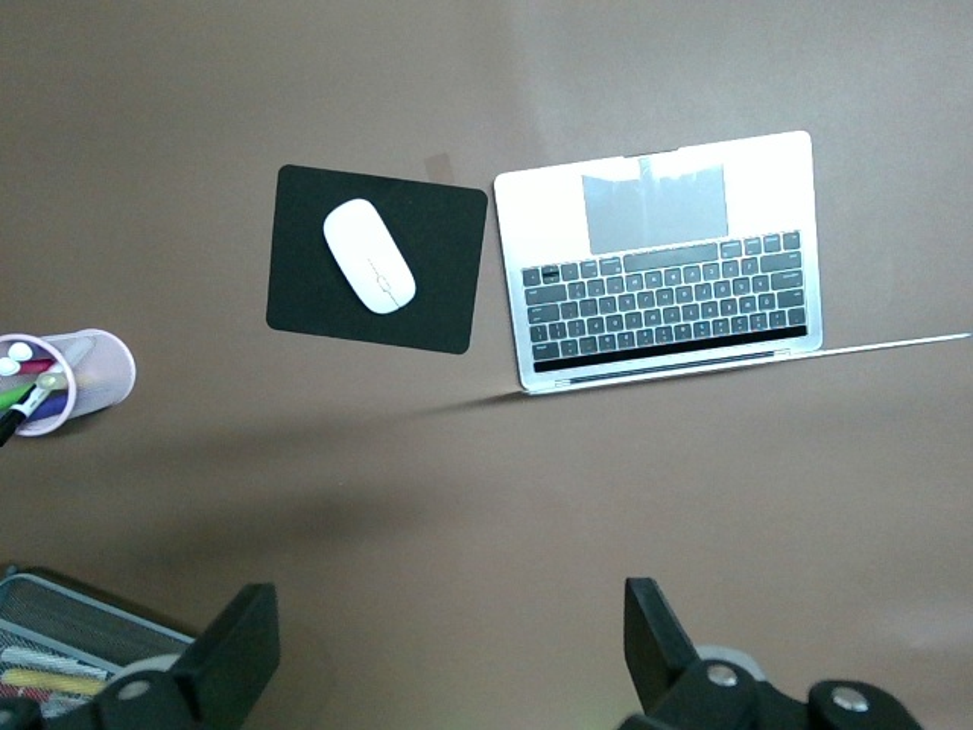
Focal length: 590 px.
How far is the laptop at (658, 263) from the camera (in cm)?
57.1
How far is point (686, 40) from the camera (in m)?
0.545
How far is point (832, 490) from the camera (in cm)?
60.5
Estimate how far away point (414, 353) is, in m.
0.594
